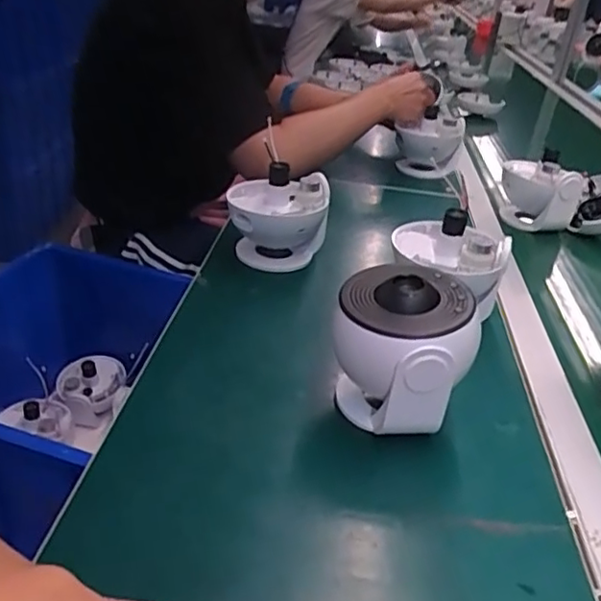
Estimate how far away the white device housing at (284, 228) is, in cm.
71.7
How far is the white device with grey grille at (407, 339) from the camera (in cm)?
48.8
